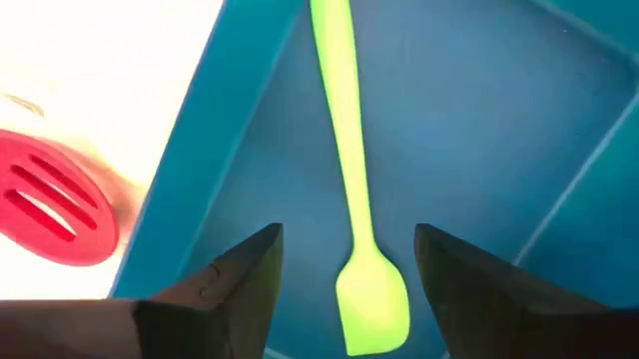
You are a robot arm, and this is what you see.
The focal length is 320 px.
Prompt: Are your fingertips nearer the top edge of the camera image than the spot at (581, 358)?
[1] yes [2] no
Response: [1] yes

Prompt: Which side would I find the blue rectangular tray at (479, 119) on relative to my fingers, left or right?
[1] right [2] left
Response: [1] right

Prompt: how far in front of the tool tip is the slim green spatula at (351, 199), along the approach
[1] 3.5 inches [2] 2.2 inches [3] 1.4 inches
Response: [2] 2.2 inches

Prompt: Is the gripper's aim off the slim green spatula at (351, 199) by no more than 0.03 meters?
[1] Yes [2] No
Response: [1] Yes

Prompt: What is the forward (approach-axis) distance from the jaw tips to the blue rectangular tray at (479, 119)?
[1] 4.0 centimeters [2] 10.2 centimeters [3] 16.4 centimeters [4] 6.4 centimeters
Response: [4] 6.4 centimeters

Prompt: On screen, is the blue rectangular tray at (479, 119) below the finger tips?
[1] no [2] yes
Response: [1] no

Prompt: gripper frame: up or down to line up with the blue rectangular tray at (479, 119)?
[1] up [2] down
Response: [1] up

